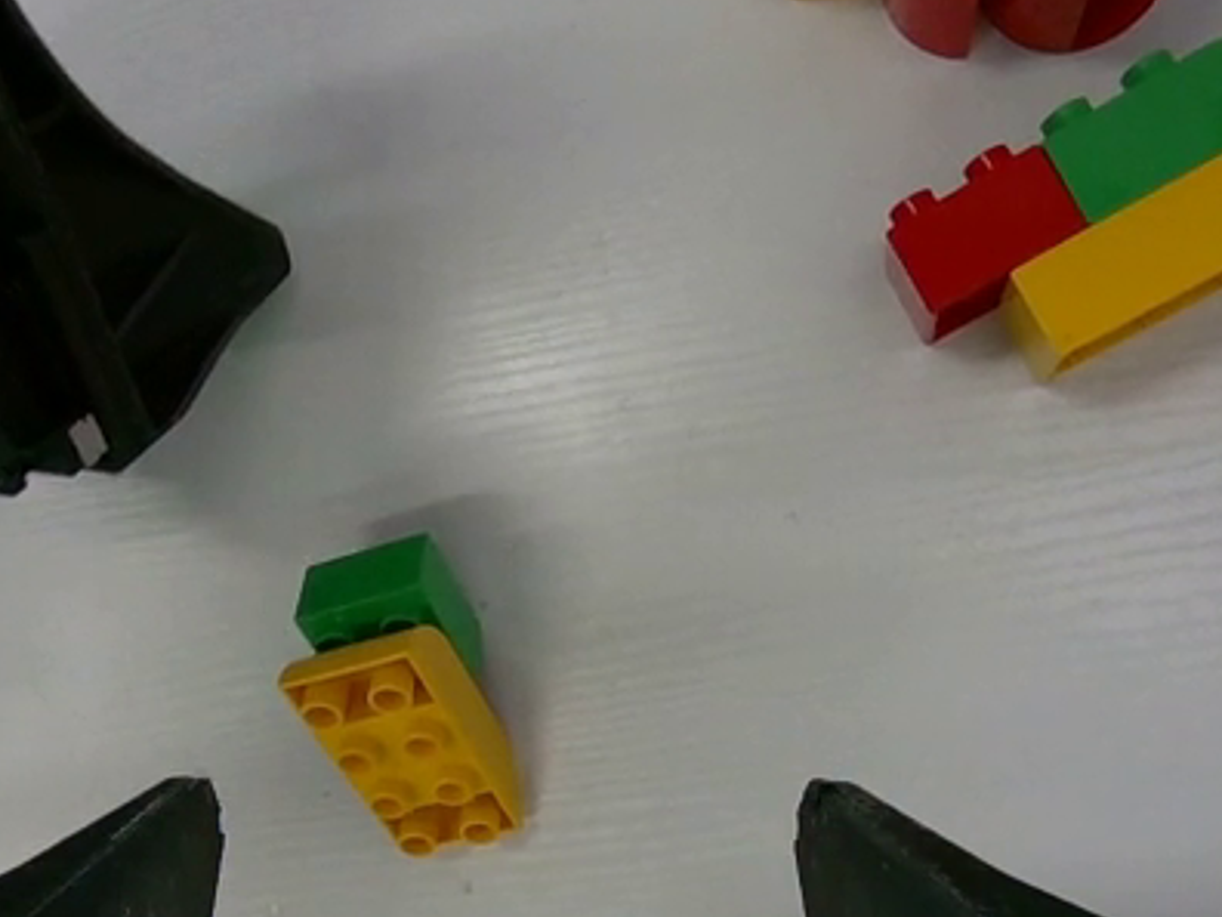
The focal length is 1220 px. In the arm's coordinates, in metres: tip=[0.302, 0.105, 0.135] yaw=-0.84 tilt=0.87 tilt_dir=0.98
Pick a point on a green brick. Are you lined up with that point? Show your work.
Green brick: at (393, 588)
Where the gripper would land if it went straight down: (683, 714)
Gap right in the image ≈ -0.058 m
Gap up in the image ≈ 0.029 m
Image right, in the arm's axes = (cos(yaw), sin(yaw)) = (cos(-0.84), sin(-0.84)) = (0.667, -0.745)
Image up, in the arm's axes = (-sin(yaw), cos(yaw)) = (0.745, 0.667)
Move = gap right * image right + gap up * image up = -0.058 * (0.667, -0.745) + 0.029 * (0.745, 0.667) = (-0.017, 0.063) m
New position = tip + move = (0.302, 0.105) + (-0.017, 0.063) = (0.285, 0.168) m
Distance to move = sqrt((-0.017)^2 + 0.063^2) = 0.065 m
Lined up (within 0.02 m)? 0.065 >= 0.02, so no
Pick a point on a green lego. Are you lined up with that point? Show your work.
Green lego: at (1180, 115)
Where the gripper would land if it went straight down: (683, 714)
Gap right in the image ≈ 0.096 m
Gap up in the image ≈ 0.113 m
Image right, in the arm's axes = (cos(yaw), sin(yaw)) = (cos(-0.84), sin(-0.84)) = (0.667, -0.745)
Image up, in the arm's axes = (-sin(yaw), cos(yaw)) = (0.745, 0.667)
Move = gap right * image right + gap up * image up = 0.096 * (0.667, -0.745) + 0.113 * (0.745, 0.667) = (0.148, 0.004) m
New position = tip + move = (0.302, 0.105) + (0.148, 0.004) = (0.450, 0.109) m
Distance to move = sqrt(0.148^2 + 0.004^2) = 0.148 m
Lined up (within 0.02 m)? 0.148 >= 0.02, so no
